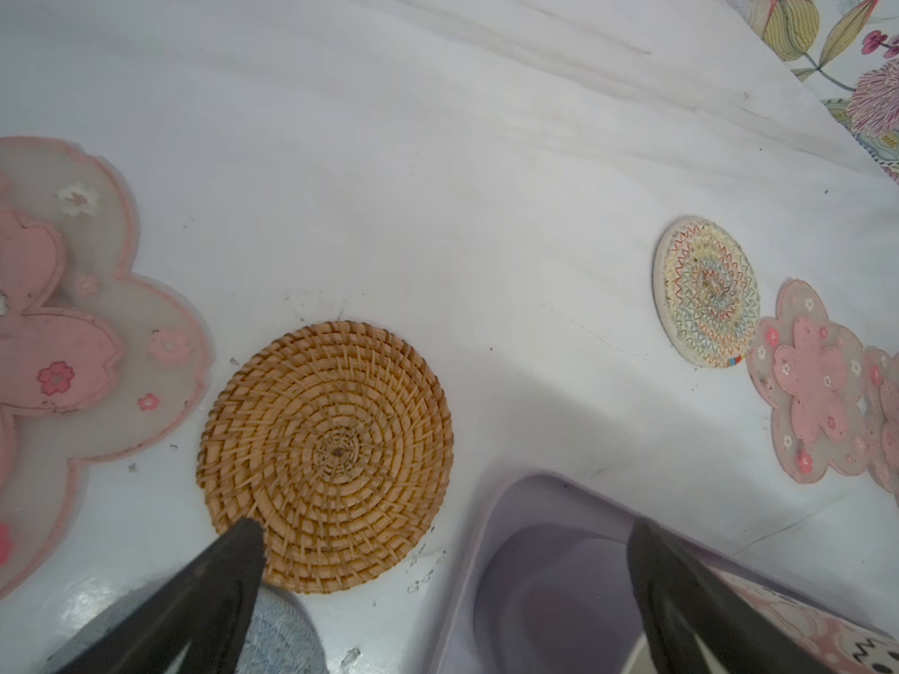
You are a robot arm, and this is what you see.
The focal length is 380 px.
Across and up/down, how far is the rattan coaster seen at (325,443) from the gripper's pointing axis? To center the rattan coaster seen at (325,443) on the tool axis, the gripper moves 52 millimeters to the left and 30 millimeters down.
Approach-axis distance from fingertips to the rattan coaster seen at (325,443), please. About 68 millimeters.
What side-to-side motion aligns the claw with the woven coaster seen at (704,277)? Something like 192 millimeters to the right.
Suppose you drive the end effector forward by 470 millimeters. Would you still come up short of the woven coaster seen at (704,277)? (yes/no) no
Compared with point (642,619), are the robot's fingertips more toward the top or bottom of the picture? The robot's fingertips are closer to the top edge than point (642,619).
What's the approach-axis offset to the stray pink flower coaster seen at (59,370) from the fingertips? About 59 millimeters along the axis.
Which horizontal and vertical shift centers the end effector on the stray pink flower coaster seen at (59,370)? Adjust 141 millimeters to the left and 12 millimeters up.
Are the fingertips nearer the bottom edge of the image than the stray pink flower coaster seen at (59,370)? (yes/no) Yes.
